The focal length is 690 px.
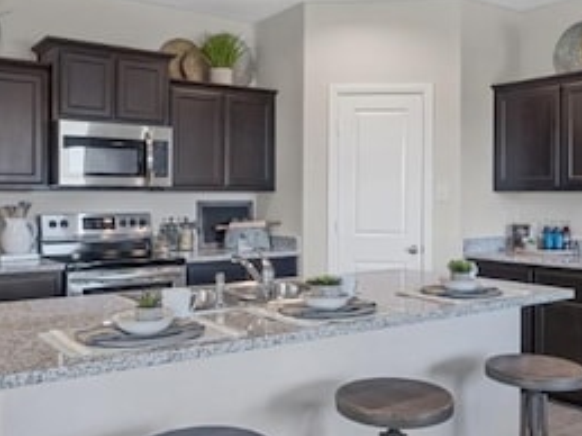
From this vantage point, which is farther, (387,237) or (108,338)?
(387,237)

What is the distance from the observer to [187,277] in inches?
184

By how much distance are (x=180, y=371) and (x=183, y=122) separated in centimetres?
310

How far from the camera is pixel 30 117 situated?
4.37 m

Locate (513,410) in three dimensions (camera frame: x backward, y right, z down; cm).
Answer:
(-310, 101, 87)

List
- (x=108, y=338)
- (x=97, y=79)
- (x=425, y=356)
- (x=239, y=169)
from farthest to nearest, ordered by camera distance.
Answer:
(x=239, y=169)
(x=97, y=79)
(x=425, y=356)
(x=108, y=338)

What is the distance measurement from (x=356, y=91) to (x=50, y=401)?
3580mm

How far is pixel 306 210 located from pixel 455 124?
126 cm

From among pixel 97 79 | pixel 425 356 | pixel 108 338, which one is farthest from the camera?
pixel 97 79

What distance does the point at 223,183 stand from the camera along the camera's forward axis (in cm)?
526

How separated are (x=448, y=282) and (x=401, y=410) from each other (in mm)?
943

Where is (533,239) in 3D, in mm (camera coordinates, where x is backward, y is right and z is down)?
(-5175, 1860, 161)

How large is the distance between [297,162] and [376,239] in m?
0.83

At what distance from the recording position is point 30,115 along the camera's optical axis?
4373 mm

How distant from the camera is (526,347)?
452 cm

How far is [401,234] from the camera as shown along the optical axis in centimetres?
504

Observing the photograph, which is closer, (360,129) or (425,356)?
(425,356)

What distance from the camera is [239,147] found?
531cm

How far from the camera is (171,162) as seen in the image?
4969 millimetres

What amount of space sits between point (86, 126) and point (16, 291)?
3.76 ft

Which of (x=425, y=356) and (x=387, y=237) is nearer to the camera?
(x=425, y=356)

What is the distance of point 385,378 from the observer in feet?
8.13

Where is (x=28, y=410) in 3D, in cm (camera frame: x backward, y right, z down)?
(-199, -74, 54)
